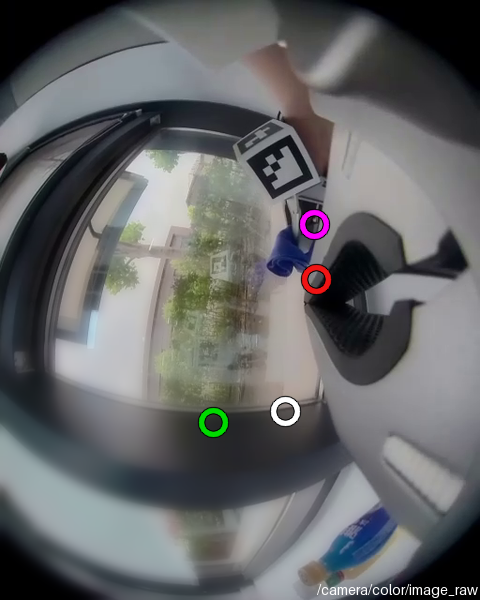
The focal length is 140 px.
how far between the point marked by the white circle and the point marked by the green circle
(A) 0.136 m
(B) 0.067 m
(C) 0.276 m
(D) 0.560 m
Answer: A
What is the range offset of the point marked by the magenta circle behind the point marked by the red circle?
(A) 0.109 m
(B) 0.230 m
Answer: A
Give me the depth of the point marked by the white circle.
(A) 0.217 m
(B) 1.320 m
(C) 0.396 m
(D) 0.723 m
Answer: A
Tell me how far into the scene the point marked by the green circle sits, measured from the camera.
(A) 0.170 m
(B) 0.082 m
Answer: A
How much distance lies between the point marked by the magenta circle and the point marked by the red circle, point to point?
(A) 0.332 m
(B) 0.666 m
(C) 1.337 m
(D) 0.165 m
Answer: D
